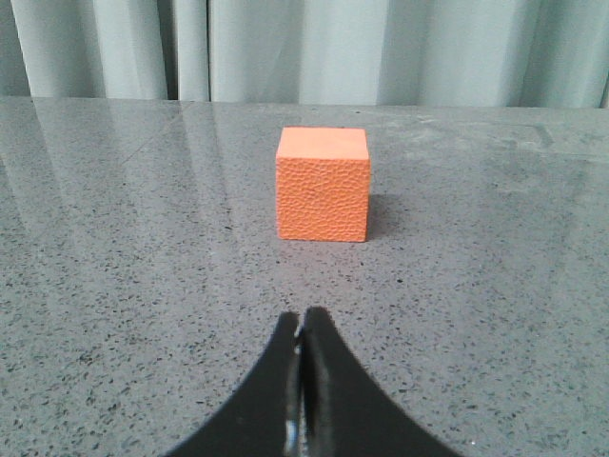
- Which is farther away in this picture, the surface at 575,138 or the surface at 462,273? Return JSON.
- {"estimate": "surface at 575,138"}
- Which is farther away in this picture, the orange cube at 324,184 or the surface at 19,201? Return JSON.
- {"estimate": "surface at 19,201"}
- Which is farther away in this picture, the surface at 18,364 or the surface at 84,249? Return JSON.
- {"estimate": "surface at 84,249"}
- Which is farther away in this picture, the surface at 288,244 or the surface at 121,77? Return JSON.
- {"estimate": "surface at 121,77"}
- Work out how far the orange cube at 324,184 is from the surface at 462,273. Give it in inches. Return JSON.
- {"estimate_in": 4.0}
- Roughly how far is the surface at 288,244 from the surface at 121,77 in the actual scene, in inches? Return JSON.
- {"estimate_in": 18.5}
- what's the real distance the surface at 575,138 to the surface at 84,249
Give it in inches. Return JSON.
- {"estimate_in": 19.7}
